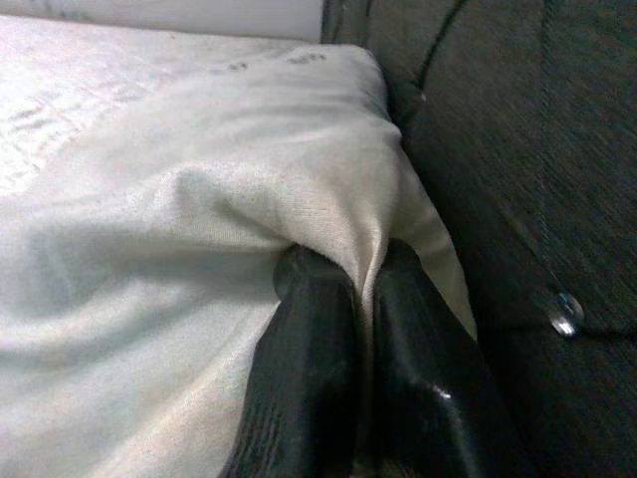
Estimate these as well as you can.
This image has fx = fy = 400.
which of point (535, 387) and point (305, 230) does the camera see from farther away
Answer in a sentence.
Point (535, 387), it's more distant.

How distant is point (535, 387) from point (616, 230)? No need to be exact. Tell me briefly.
Estimated: 4in.

Does the camera see point (182, 293) at a greater distance than point (209, 464)? Yes or no?
Yes

What is the true 3D distance from point (305, 230) to point (55, 65)? No need to be exact. Tell me briefly.
About 40in apart.

How far off is point (55, 65) from whoever took this picture? No need to be exact. Tell me briefly.
Roughly 34in from the viewpoint.

Between point (506, 120) and point (616, 230), what's closest to the camera? Answer in a sentence.
Point (616, 230) is nearer the lens.

